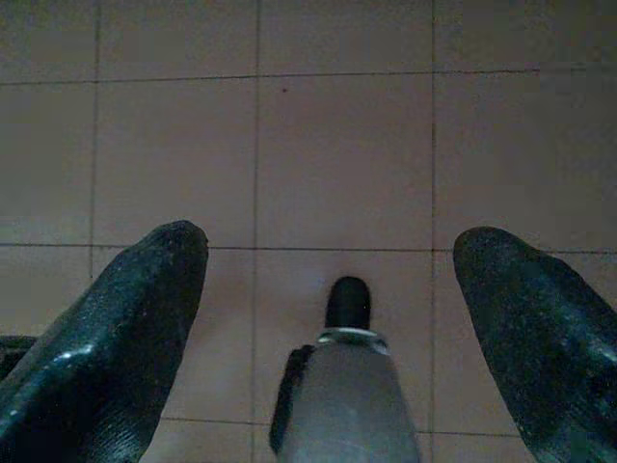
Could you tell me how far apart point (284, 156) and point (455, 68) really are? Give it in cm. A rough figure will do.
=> It comes to 32 cm.
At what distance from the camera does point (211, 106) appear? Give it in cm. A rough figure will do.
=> About 68 cm from the camera.
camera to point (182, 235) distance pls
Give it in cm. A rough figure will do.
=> About 8 cm from the camera.
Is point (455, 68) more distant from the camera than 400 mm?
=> Yes.
